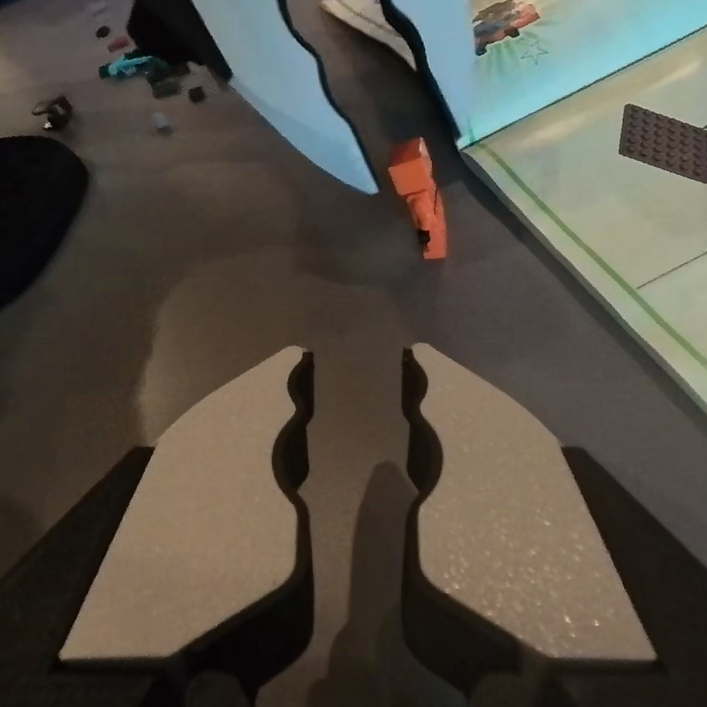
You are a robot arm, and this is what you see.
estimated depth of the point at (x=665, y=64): 24 cm
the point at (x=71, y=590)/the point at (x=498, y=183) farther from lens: the point at (x=498, y=183)
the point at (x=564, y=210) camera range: 21 cm
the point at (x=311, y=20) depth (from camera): 35 cm
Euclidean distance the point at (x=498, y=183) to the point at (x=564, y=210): 3 cm
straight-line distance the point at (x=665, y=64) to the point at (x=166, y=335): 23 cm
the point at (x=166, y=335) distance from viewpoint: 23 cm
